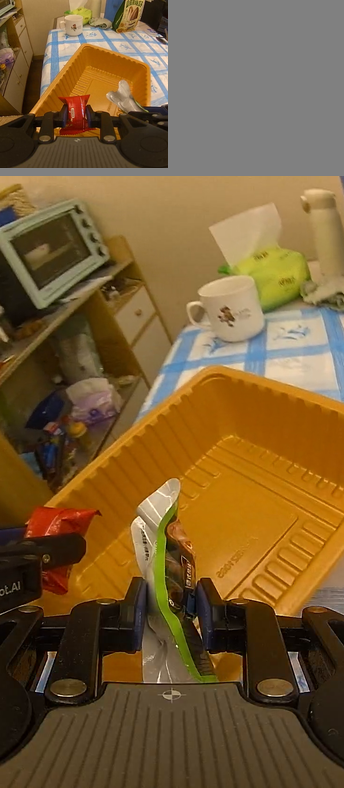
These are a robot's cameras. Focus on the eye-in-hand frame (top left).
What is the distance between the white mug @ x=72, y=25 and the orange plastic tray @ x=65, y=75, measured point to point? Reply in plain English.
The segment joining the white mug @ x=72, y=25 and the orange plastic tray @ x=65, y=75 has a length of 28.3 cm.
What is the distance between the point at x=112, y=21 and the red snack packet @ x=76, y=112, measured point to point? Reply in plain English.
The segment joining the point at x=112, y=21 and the red snack packet @ x=76, y=112 has a length of 63.6 cm.
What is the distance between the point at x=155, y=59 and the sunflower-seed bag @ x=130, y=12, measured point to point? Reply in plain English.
The segment joining the point at x=155, y=59 and the sunflower-seed bag @ x=130, y=12 has a length of 26.8 cm.
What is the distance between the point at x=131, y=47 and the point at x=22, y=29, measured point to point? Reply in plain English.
The segment joining the point at x=131, y=47 and the point at x=22, y=29 has a length of 106.0 cm.
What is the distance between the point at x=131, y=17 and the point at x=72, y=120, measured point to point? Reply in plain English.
The segment joining the point at x=131, y=17 and the point at x=72, y=120 has a length of 59.5 cm.
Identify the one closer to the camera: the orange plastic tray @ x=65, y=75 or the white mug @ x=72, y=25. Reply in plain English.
The nearer to the camera, of the orange plastic tray @ x=65, y=75 and the white mug @ x=72, y=25, is the orange plastic tray.
